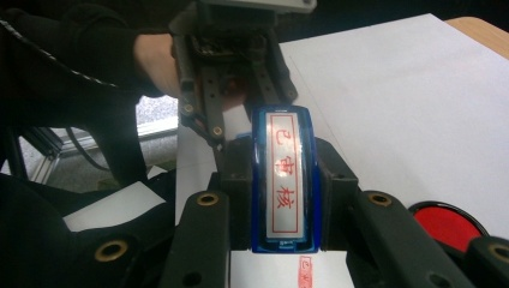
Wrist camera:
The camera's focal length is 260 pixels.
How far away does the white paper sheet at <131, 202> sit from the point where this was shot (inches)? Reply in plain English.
Close to 13.6 inches.
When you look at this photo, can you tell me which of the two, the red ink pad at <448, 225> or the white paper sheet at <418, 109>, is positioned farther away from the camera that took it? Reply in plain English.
That would be the white paper sheet.
